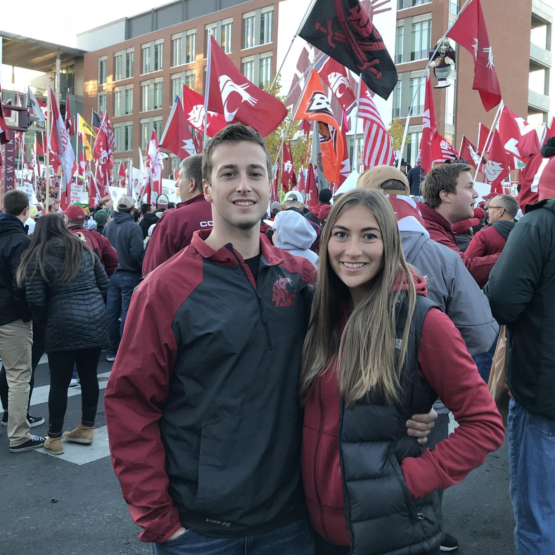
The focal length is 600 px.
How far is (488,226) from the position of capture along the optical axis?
18.0 feet

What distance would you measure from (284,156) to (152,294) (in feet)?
70.4

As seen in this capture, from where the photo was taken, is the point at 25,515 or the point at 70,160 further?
the point at 70,160

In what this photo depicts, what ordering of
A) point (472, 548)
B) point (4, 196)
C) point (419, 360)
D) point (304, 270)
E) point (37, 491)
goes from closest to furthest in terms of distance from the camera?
point (419, 360) → point (304, 270) → point (472, 548) → point (37, 491) → point (4, 196)

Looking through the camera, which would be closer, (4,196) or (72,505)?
(72,505)

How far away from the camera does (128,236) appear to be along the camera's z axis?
317 inches

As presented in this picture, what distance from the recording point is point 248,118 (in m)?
8.45

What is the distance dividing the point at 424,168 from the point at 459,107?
117 ft

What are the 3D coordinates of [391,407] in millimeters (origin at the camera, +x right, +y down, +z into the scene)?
(343, 391, 1815)

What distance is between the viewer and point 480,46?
9669 mm

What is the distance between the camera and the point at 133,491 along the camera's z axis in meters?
1.83

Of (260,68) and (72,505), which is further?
(260,68)

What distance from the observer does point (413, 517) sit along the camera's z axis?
1794 millimetres

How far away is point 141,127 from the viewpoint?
6289 centimetres

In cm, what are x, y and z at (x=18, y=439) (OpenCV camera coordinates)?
(-219, 137, 509)

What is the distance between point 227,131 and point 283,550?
55.8 inches

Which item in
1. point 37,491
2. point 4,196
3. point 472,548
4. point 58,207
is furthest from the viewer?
point 58,207

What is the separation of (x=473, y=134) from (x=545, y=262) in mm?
46967

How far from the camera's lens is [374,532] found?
69.0 inches

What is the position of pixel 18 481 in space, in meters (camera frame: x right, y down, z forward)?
(-1.93, 1.52, 4.47)

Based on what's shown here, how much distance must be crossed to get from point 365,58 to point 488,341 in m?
5.67

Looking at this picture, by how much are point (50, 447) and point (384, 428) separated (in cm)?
403

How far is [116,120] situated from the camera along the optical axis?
215ft
